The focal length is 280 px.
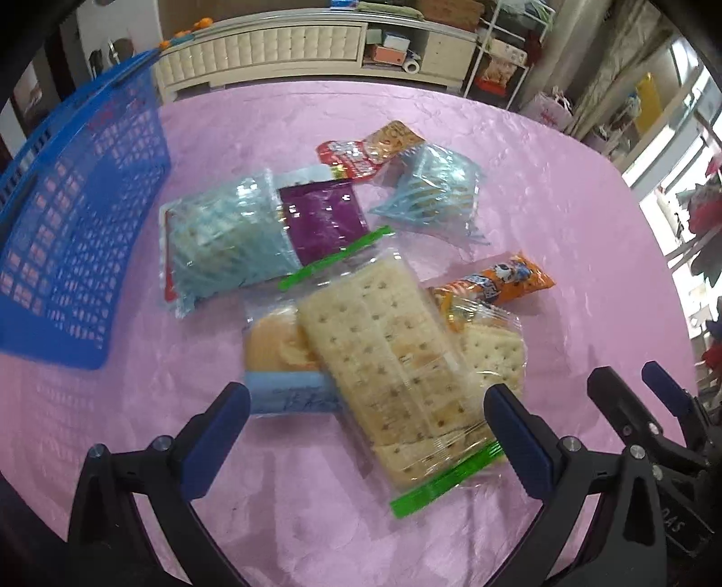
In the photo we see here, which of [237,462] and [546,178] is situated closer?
[237,462]

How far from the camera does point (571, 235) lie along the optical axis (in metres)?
0.225

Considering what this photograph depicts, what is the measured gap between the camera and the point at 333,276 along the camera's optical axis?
0.446 feet

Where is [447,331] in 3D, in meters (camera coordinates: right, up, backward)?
(0.040, -0.014, -0.132)

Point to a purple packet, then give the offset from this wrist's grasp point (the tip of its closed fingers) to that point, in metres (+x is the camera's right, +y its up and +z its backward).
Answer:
[320,216], offset (-0.029, 0.090, -0.041)

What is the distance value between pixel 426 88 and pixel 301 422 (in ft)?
5.281

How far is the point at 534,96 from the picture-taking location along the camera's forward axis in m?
1.000

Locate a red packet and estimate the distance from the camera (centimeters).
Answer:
[356, 153], 21.4 centimeters

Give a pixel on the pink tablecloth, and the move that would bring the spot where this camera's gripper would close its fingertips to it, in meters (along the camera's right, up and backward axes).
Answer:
(519, 180), offset (0.165, 0.167, -0.113)

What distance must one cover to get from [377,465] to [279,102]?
0.366 m

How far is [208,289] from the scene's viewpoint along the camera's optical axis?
145 millimetres

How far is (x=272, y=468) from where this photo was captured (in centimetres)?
12.5

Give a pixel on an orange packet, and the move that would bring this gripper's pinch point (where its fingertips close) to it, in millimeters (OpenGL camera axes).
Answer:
(501, 280), offset (87, 50, -32)

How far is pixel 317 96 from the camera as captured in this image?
0.871 ft

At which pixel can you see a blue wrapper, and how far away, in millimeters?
[280,352], 128 millimeters

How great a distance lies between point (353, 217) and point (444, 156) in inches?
3.45

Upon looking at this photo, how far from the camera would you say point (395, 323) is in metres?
0.125

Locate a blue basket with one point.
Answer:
(76, 216)

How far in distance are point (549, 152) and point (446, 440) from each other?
1.334ft

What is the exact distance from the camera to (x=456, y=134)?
0.859 ft

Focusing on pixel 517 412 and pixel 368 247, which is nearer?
pixel 517 412

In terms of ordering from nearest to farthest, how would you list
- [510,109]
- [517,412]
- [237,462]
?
[517,412] → [237,462] → [510,109]

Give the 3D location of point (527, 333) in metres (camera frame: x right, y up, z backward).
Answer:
(0.116, -0.022, -0.174)
